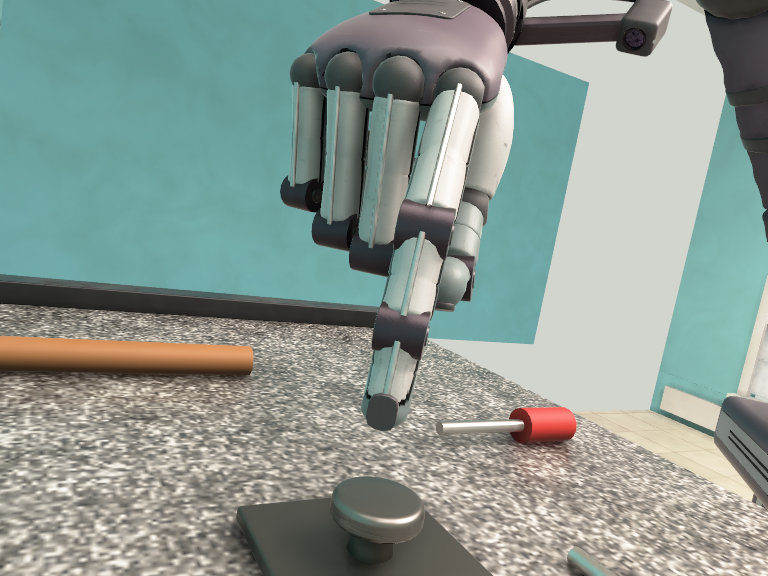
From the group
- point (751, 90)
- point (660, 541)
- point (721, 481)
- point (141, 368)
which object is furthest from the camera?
point (721, 481)

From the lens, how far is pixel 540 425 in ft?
1.538

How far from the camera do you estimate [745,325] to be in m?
3.783

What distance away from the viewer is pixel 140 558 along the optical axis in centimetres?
25.2

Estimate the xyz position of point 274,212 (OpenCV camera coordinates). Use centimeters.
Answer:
(-85.3, -58.8, 456.9)

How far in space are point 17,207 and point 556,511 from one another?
13.923 feet

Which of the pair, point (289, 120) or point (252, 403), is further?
point (289, 120)

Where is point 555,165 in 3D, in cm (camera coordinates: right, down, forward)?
(170.7, -121.9, 583.5)

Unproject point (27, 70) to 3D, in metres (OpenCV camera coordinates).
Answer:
(-2.218, -1.353, 3.647)

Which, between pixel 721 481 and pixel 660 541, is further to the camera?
pixel 721 481

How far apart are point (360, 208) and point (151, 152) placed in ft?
14.009

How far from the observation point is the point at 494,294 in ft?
18.979

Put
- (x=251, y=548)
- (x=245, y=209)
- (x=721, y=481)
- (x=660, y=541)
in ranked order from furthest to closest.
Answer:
(x=245, y=209) → (x=721, y=481) → (x=660, y=541) → (x=251, y=548)

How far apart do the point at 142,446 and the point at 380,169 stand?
251 millimetres

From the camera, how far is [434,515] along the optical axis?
334 mm

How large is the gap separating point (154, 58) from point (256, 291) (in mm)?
1797

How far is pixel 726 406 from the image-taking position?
0.817 m

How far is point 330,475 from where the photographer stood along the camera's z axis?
36.0 centimetres

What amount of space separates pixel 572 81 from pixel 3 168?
191.71 inches

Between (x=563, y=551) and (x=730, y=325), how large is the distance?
416.8 centimetres

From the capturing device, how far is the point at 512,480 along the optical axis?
40.0cm

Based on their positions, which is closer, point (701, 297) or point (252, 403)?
point (252, 403)

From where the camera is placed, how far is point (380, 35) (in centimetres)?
20.3
